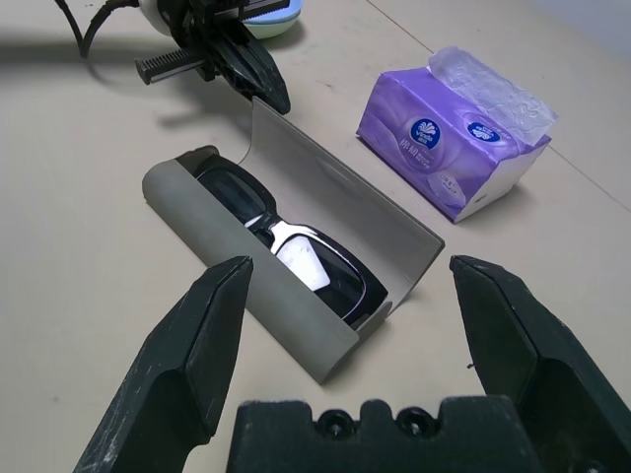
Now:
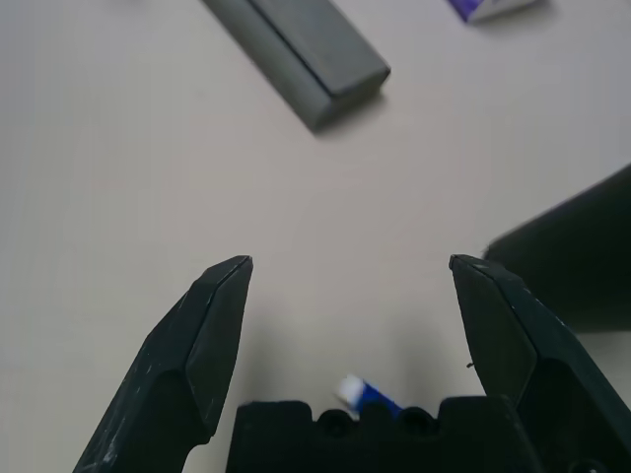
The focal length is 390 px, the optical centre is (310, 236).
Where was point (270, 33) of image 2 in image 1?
hidden
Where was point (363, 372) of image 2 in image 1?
out of view
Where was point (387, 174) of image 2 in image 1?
hidden
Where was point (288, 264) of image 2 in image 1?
out of view
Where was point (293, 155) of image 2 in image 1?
hidden
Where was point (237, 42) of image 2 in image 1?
hidden
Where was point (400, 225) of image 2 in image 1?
out of view
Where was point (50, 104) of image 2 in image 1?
out of view
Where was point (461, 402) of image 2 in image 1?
on the gripper
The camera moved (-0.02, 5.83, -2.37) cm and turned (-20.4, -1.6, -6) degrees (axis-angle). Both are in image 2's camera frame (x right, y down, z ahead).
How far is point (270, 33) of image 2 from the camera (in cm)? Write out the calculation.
In image 1: hidden, so can't triangulate
Estimated depth ≈ 21.2 cm
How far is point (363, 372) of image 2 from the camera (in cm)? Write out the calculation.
In image 1: out of view, so can't triangulate
Estimated depth ≈ 18.3 cm
